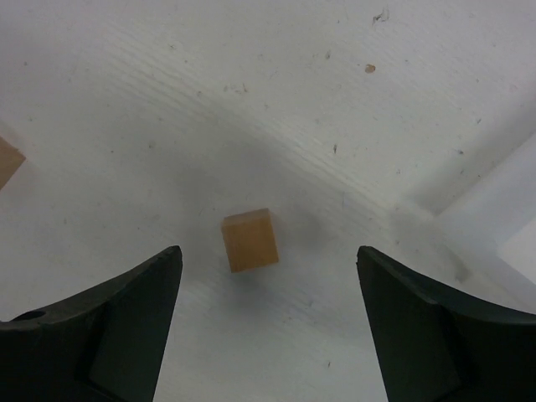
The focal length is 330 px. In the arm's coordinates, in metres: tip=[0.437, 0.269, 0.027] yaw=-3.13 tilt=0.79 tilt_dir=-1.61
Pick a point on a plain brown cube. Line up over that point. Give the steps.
Plain brown cube: pixel (248, 232)
Where the gripper would land: (270, 241)
Offset right in the picture ~ -0.011 m
Offset up in the picture ~ 0.004 m
Picture right, in the arm's axes = (cos(yaw), sin(yaw)) = (cos(-3.13), sin(-3.13)) = (-1.000, -0.012)
Picture up, in the arm's axes = (-sin(yaw), cos(yaw)) = (0.012, -1.000)
Move = offset right * picture right + offset up * picture up = -0.011 * (-1.000, -0.012) + 0.004 * (0.012, -1.000) = (0.011, -0.004) m
Target = tip + move = (0.437, 0.269) + (0.011, -0.004) = (0.448, 0.265) m
Length of the move = sqrt(0.011**2 + (-0.004)**2) = 0.012 m
Lined up before the move (within 0.02 m)? 0.012 < 0.02, so yes
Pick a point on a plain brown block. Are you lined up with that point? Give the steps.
Plain brown block: pixel (12, 158)
Where the gripper would land: (270, 241)
Offset right in the picture ~ -0.131 m
Offset up in the picture ~ 0.041 m
Picture right, in the arm's axes = (cos(yaw), sin(yaw)) = (cos(-3.13), sin(-3.13)) = (-1.000, -0.012)
Picture up, in the arm's axes = (-sin(yaw), cos(yaw)) = (0.012, -1.000)
Move = offset right * picture right + offset up * picture up = -0.131 * (-1.000, -0.012) + 0.041 * (0.012, -1.000) = (0.131, -0.039) m
Target = tip + move = (0.437, 0.269) + (0.131, -0.039) = (0.568, 0.230) m
Length of the move = sqrt(0.131**2 + (-0.039)**2) = 0.137 m
Lined up (within 0.02 m)? 0.137 >= 0.02, so no
